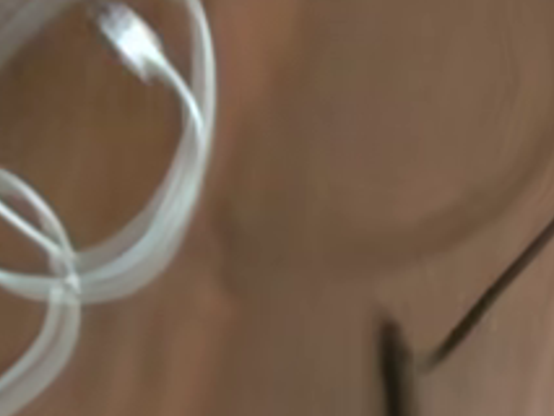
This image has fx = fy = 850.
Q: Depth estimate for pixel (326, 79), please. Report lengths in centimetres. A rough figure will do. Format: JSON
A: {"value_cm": 35}
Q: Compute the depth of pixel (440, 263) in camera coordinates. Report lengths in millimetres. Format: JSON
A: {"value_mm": 332}
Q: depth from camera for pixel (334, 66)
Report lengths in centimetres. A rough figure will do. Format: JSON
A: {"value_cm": 35}
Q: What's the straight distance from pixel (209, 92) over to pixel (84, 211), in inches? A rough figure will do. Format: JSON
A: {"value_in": 3}
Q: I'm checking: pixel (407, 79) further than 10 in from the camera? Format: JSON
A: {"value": true}
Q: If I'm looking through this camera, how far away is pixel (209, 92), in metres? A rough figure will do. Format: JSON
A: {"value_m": 0.36}
